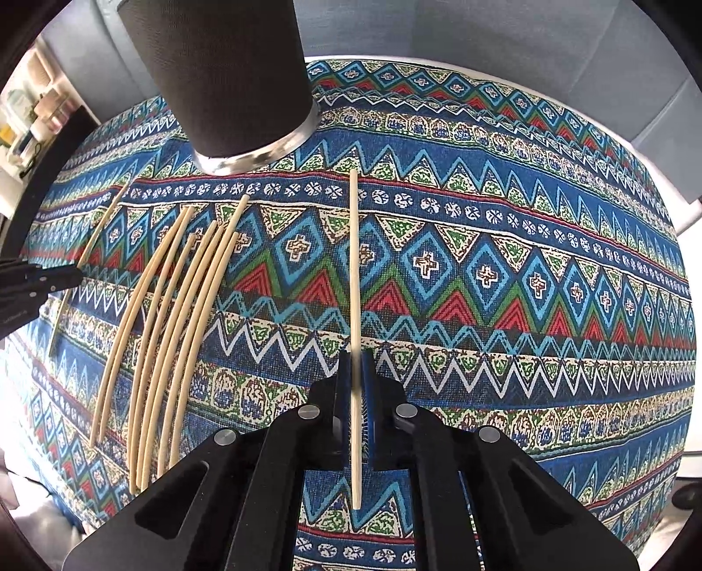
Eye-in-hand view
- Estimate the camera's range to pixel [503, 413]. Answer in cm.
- Roughly 11.7cm from the viewpoint.
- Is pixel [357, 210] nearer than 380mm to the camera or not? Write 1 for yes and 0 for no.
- 1
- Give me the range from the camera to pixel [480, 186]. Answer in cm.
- The camera is 16.0cm from pixel [480, 186].
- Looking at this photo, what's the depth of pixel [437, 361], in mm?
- I'd estimate 129mm.
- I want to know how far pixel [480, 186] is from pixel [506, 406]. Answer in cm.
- approx 14.0cm
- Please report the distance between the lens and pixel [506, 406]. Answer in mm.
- It's about 118mm away.
